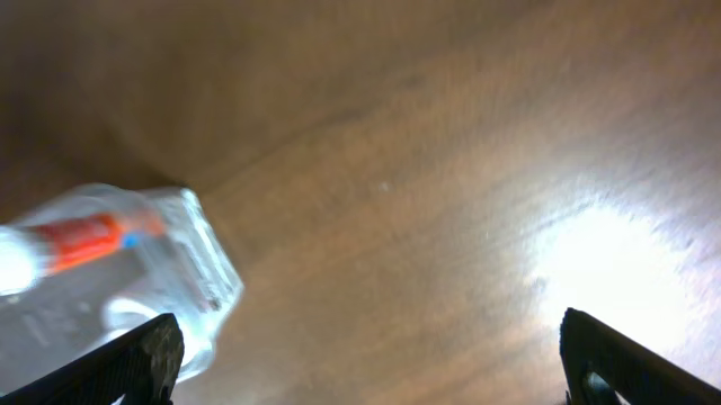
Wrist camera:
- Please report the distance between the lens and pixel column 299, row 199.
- 30.6 centimetres
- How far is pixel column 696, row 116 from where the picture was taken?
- 27.8 centimetres
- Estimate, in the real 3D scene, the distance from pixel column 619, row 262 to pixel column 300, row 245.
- 26.7 centimetres
